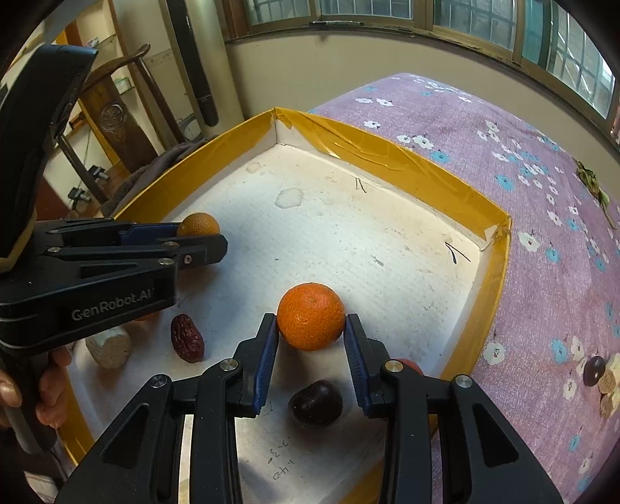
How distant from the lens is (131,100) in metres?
1.00

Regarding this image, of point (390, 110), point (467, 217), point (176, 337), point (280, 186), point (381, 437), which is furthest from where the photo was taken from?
point (390, 110)

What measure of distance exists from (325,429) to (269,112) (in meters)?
0.25

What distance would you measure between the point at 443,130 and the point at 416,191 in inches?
6.74

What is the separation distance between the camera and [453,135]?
0.24m

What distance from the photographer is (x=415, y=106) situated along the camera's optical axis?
0.935 ft

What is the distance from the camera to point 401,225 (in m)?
0.17

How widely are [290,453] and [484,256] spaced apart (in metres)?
0.18

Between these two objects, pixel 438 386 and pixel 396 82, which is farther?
pixel 396 82

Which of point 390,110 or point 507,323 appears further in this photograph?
point 390,110

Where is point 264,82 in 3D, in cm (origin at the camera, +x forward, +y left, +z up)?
(134.4, 31.0, 125.6)

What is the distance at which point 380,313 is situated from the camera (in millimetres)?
134

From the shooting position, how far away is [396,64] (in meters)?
0.82

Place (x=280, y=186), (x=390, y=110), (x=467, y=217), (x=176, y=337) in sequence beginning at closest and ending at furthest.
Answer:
(x=176, y=337) → (x=467, y=217) → (x=280, y=186) → (x=390, y=110)

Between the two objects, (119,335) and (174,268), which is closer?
(174,268)

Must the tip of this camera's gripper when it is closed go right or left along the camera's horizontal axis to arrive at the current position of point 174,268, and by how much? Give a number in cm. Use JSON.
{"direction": "left", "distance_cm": 5.1}

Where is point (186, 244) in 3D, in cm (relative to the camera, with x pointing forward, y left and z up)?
(12.1, 6.8, 0.8)

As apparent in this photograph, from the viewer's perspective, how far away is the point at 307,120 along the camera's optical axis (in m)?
0.19

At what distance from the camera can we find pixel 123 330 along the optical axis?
0.389 feet

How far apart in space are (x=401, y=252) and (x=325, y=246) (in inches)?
2.06

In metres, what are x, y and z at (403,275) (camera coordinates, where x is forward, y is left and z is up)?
(0.145, -0.062, -0.011)

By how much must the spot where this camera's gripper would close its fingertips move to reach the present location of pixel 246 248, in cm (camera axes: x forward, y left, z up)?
(3.4, 4.4, 4.4)

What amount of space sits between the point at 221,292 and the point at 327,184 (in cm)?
11.9

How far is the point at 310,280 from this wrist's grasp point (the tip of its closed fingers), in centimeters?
3.0

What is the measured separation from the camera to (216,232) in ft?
0.49

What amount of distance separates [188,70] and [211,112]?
1.237ft

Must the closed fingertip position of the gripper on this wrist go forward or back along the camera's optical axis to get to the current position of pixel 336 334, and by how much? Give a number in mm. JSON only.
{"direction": "back", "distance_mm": 18}
